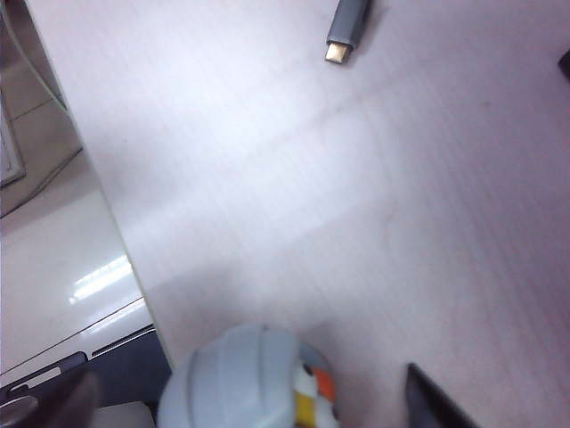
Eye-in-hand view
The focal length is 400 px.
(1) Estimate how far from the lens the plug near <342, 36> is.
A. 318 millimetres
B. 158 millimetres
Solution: B. 158 millimetres
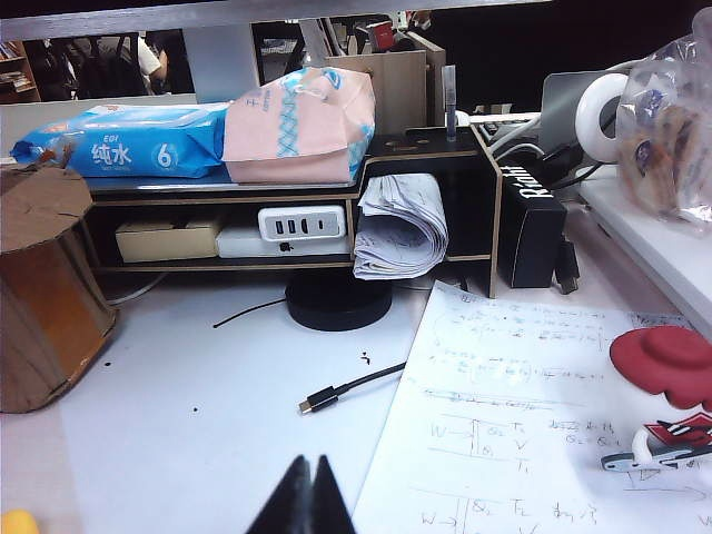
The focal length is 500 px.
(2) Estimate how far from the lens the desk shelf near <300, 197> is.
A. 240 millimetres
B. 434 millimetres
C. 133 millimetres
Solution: B. 434 millimetres
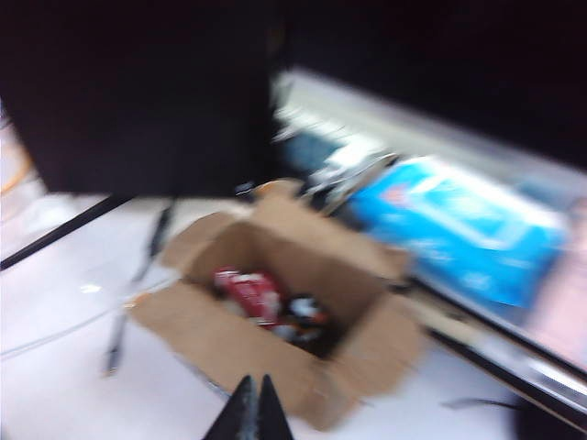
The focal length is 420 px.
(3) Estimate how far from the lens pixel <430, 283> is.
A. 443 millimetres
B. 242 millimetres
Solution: A. 443 millimetres
